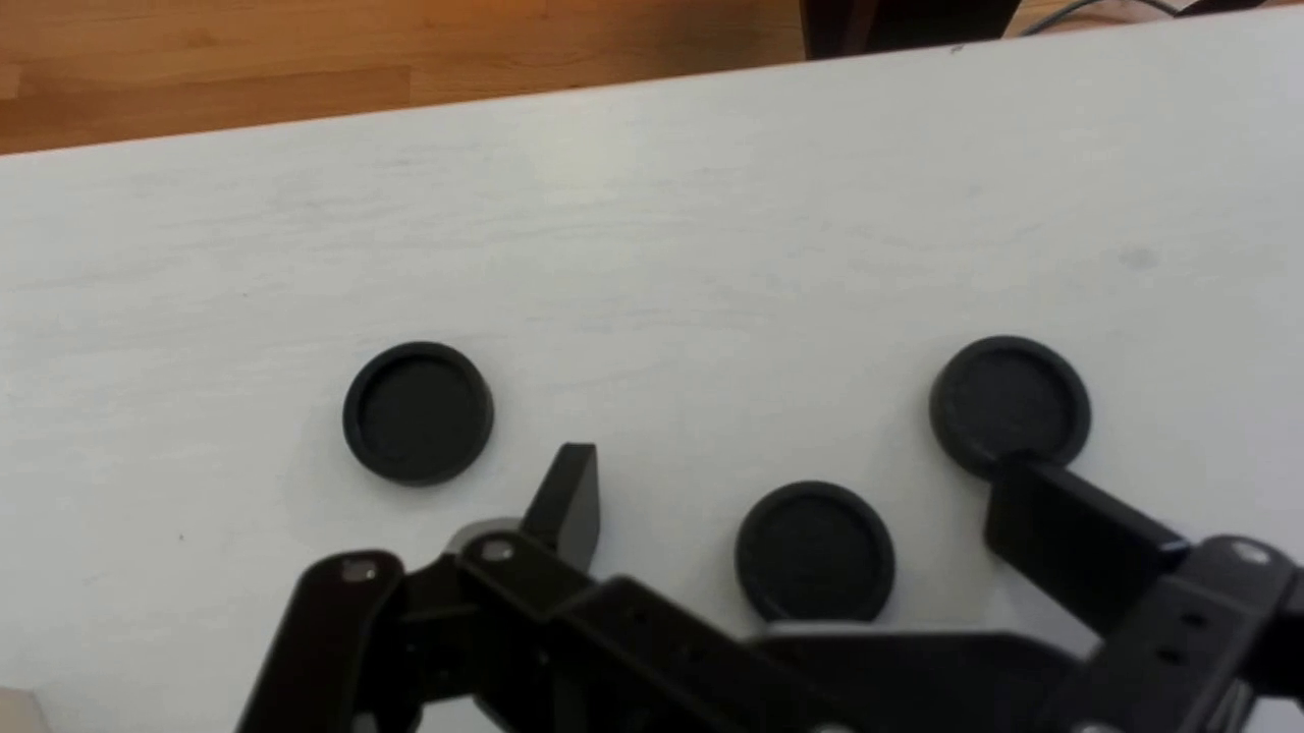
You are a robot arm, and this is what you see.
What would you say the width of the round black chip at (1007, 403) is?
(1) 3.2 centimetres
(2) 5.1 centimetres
(1) 3.2 centimetres

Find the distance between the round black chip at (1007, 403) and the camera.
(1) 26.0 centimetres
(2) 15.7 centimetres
(2) 15.7 centimetres

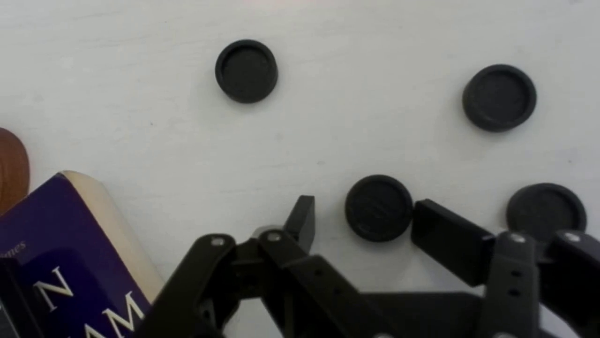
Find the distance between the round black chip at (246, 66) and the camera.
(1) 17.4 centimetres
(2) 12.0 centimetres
(1) 17.4 centimetres

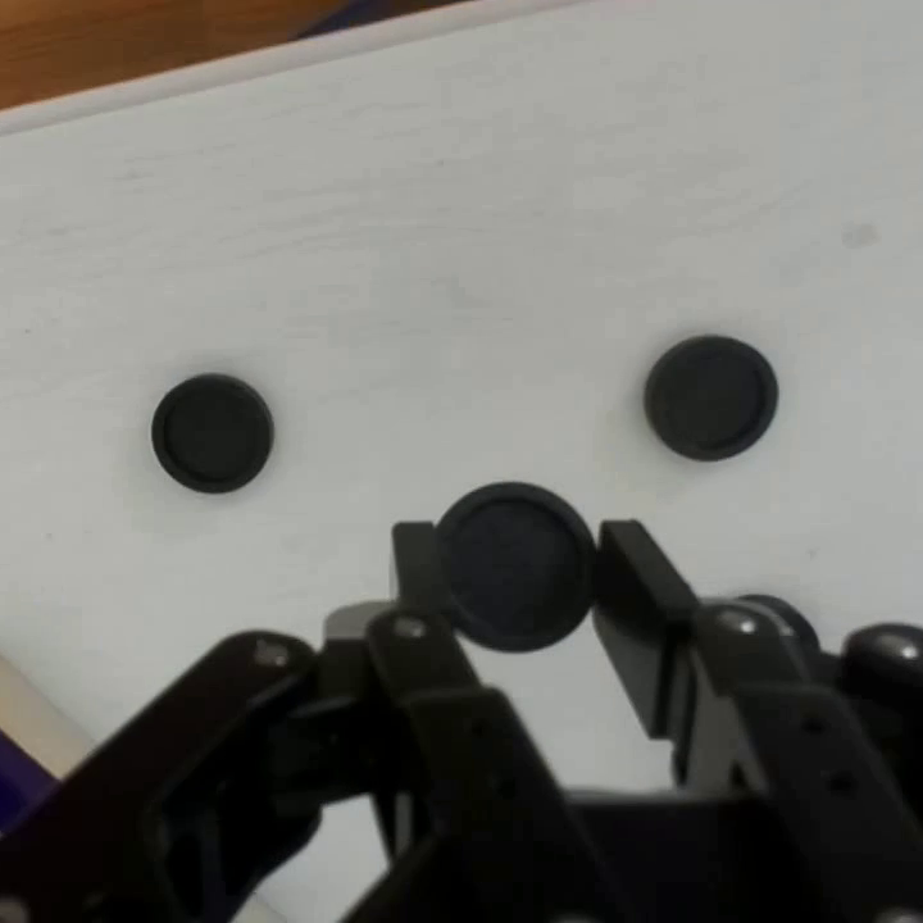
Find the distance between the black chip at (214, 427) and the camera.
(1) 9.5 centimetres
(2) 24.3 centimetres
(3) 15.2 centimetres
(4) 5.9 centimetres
(2) 24.3 centimetres

